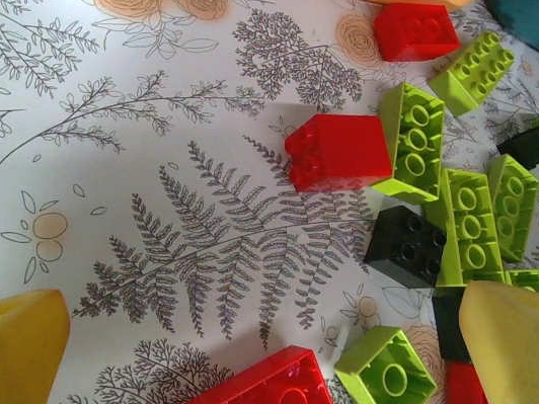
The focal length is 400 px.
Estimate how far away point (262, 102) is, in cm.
21.7
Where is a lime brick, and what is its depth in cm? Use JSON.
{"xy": [410, 112], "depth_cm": 22.6}
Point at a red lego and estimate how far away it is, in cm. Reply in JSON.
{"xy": [338, 151], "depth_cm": 18.7}
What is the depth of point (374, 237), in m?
0.21
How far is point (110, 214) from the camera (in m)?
0.17
